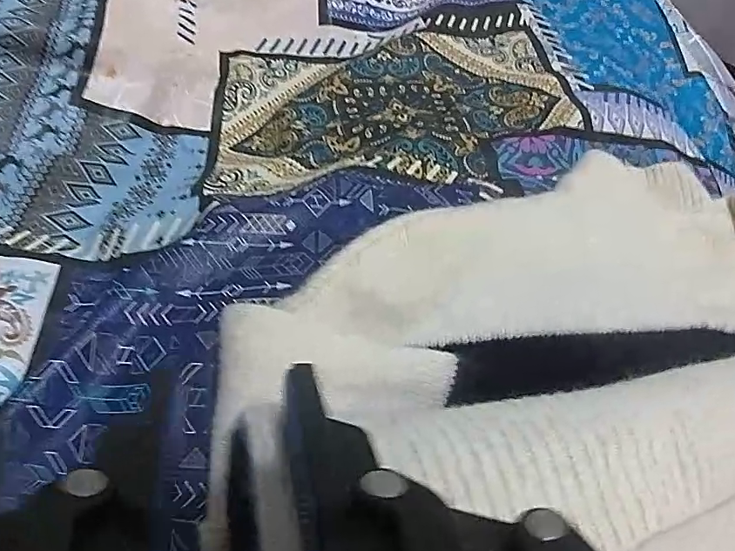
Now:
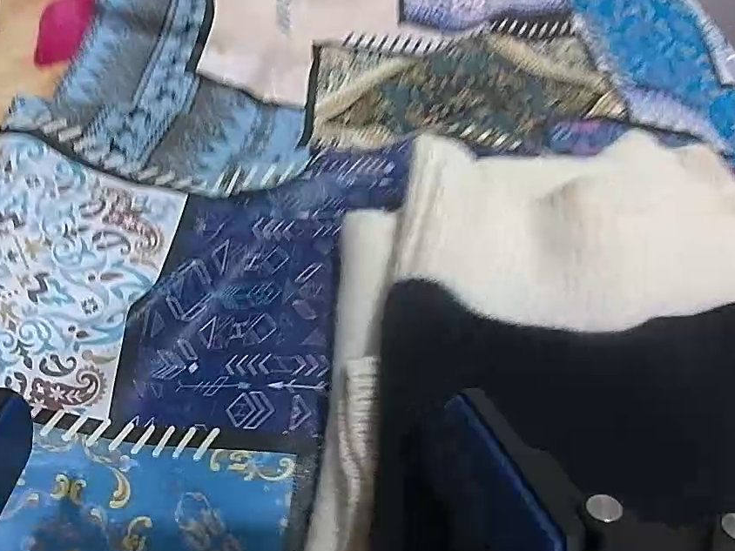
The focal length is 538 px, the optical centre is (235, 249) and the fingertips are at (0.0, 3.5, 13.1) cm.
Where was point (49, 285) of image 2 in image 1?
out of view
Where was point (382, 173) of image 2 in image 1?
[281, 235]
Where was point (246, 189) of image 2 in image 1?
[127, 251]
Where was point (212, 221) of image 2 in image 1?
[87, 296]
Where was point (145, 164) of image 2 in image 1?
[16, 225]
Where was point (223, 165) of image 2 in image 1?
[103, 220]
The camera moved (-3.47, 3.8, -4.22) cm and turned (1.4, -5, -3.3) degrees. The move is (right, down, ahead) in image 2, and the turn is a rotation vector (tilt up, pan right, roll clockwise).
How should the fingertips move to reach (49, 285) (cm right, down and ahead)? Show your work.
In image 1: out of view, so can't triangulate
Depth: about 23.9 cm
Right of the camera: about -8.6 cm
Down from the camera: about 1.7 cm
Offset = (right, down, depth) - fingertips = (-8.6, 1.7, 23.9) - (0.0, 3.5, 13.1) = (-8.6, -1.8, 10.8) cm
Between the fingers? no
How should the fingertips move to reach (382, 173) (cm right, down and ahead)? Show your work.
In image 1: (281, 235)
Lens distortion: small
With the camera's turn undone = (281, 235) rotated by (-1.4, 5, 3.3) degrees = (329, 252)
Shift in y = 252 - 173 = 79 px
Pixels from centre = 252 - 249 = 3 px
Depth = (focal length * move down - pixels from centre * move ahead) / shift = (538 * 3.8 - 3 * (-4.22)) / 79 = (2044.4 - (-12.66)) / 79 = 2057.06 / 79 = 26.0 cm
Right of the camera: about 7.4 cm
Down from the camera: about -3.8 cm
Offset = (right, down, depth) - fingertips = (7.4, -3.8, 26.0) - (0.0, 3.5, 13.1) = (7.4, -7.3, 12.9) cm
Between the fingers? no
